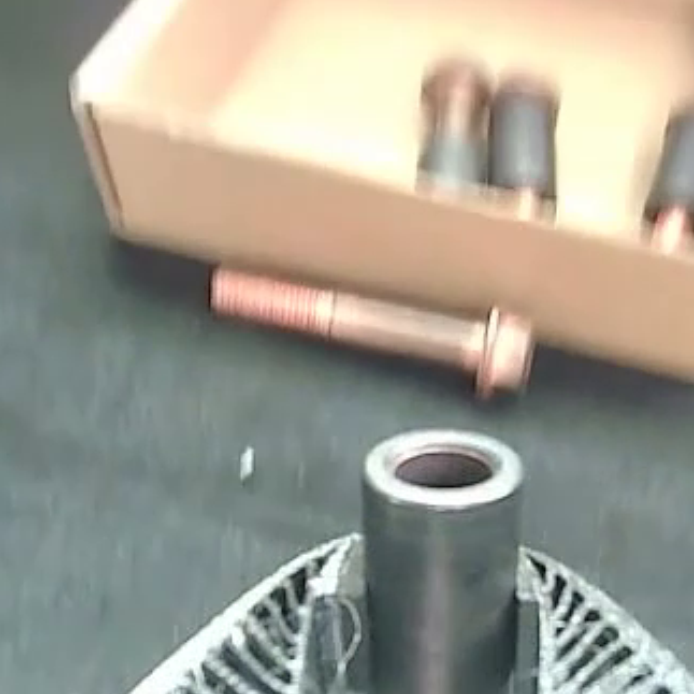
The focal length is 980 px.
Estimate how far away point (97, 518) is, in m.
0.202
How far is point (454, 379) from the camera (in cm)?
22.6
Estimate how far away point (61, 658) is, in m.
0.186
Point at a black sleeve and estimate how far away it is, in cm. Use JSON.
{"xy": [443, 589], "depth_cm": 11.2}
